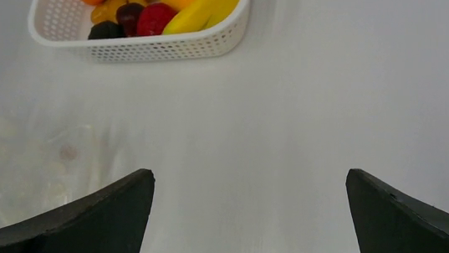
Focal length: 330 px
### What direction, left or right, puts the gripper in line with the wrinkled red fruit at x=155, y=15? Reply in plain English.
Easy: left.

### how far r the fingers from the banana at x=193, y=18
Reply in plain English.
roughly 37.0 cm

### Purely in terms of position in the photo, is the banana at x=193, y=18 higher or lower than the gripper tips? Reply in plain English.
The banana at x=193, y=18 is higher in the photo.

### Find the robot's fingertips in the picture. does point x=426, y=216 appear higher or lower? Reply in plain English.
Point x=426, y=216 is lower in the picture.

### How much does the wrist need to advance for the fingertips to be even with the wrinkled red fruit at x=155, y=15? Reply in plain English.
It's 35.8 cm.

